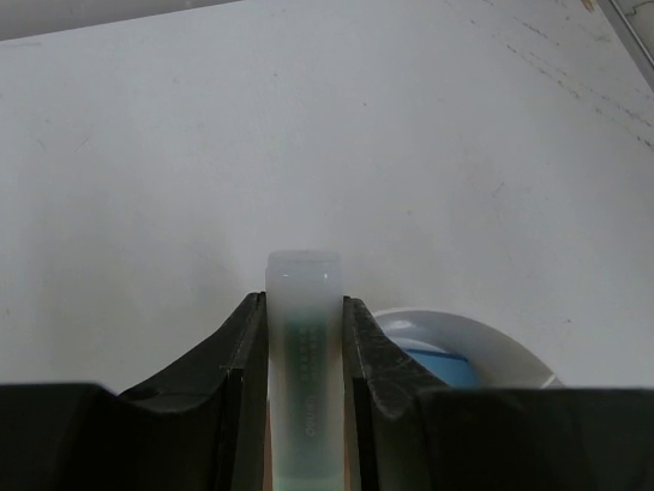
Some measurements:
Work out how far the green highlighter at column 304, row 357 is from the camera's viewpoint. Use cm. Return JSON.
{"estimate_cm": 12.7}
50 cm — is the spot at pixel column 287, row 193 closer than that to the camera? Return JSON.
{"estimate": true}
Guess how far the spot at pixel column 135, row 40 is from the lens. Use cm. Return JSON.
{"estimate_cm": 35.1}
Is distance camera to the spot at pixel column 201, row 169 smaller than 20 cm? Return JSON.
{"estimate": false}
